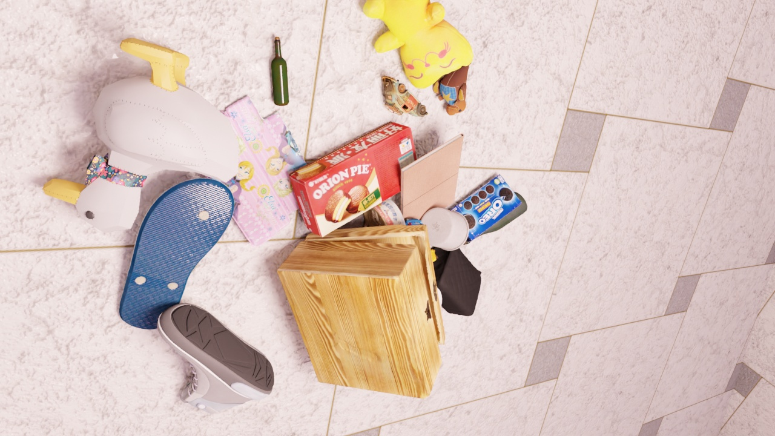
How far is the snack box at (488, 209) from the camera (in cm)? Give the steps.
Endpoints: (465, 242), (525, 201)
True span ≈ 15.9 cm
Span in the image = √((525 - 465)² + (242 - 201)²) = 73 px
Focal length ≈ 560 px
Depth = focal length · true span / span in the image = 560 · 15.9 / 73 = 122.0 cm
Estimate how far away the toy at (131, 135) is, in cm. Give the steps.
Endpoints: (187, 57), (95, 227)
True span ≈ 26.5 cm
Span in the image = √((187 - 95)² + (227 - 57)²) = 193 px
Depth = focal length · true span / span in the image = 560 · 26.5 / 193 = 76.9 cm
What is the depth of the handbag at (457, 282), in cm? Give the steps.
Endpoints: (458, 249), (458, 315)
True span ≈ 14.7 cm
Span in the image = 315 - 249 = 66 px
Depth = focal length · true span / span in the image = 560 · 14.7 / 66 = 124.7 cm
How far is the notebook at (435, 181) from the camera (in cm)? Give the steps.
Endpoints: (461, 134), (404, 216)
True span ≈ 19.7 cm
Span in the image = √((461 - 404)² + (216 - 134)²) = 100 px
Depth = focal length · true span / span in the image = 560 · 19.7 / 100 = 110.3 cm
